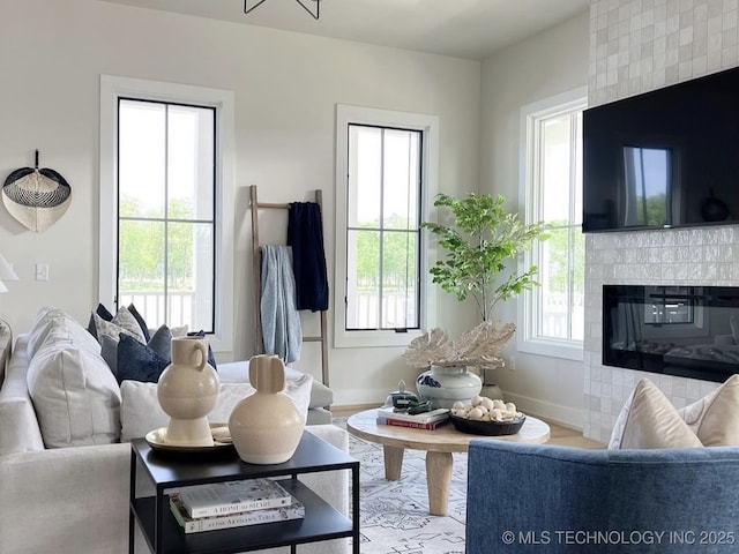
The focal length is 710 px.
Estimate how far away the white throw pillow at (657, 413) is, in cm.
142.0
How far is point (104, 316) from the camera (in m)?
4.055
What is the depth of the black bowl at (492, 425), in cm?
297.5
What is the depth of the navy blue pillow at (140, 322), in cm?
412.9
